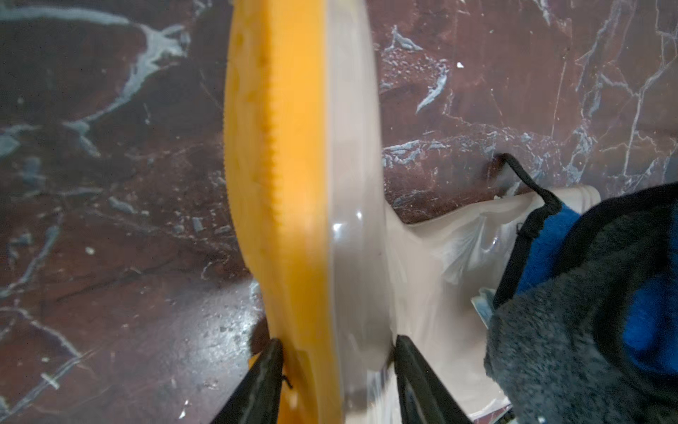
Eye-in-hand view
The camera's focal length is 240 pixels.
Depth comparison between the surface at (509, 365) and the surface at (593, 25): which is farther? the surface at (593, 25)
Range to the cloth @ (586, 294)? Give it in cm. 9.5 cm
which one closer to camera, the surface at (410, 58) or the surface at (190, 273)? the surface at (190, 273)
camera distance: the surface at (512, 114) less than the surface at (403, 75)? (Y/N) N
